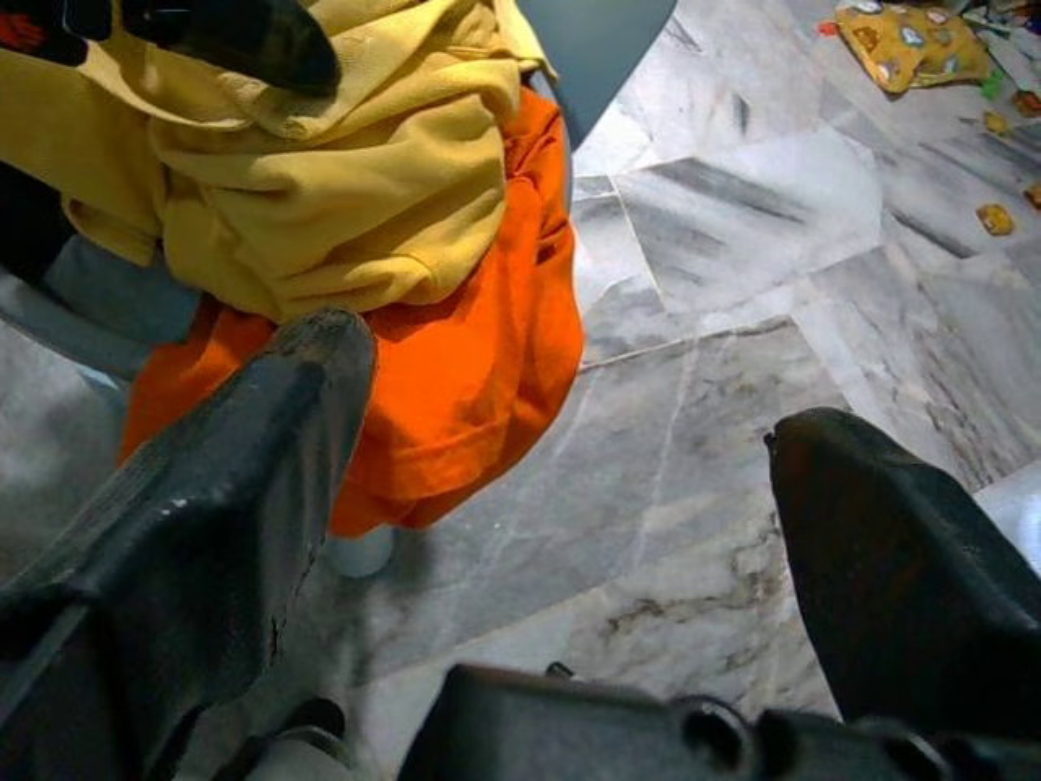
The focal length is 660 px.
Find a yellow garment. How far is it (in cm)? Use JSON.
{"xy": [290, 204], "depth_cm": 23.2}
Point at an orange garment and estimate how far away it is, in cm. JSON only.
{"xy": [475, 366], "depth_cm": 27.4}
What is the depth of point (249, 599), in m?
0.07
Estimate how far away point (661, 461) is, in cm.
94.5
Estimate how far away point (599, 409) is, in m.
0.96
